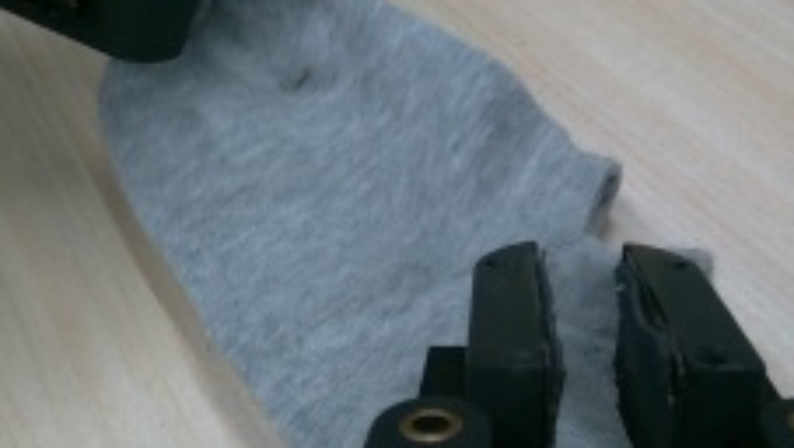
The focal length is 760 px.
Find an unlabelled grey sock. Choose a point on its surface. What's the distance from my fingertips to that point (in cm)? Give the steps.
Where the fingertips would meet: at (573, 303), depth ≈ 11.2 cm
Unlabelled grey sock: at (341, 155), depth ≈ 17.0 cm
Forward = object depth − fingertip depth = 17.0 − 11.2 = 5.8 cm
Right of the fingertips ≈ -4.7 cm
Down from the fingertips ≈ -2.9 cm
Distance = √(forward² + right² + down²) = √(5.8² + (-4.7)² + (-2.9)²) = 8.0 cm
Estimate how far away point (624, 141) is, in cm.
17.5
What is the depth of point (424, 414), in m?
0.07
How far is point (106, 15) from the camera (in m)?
0.14
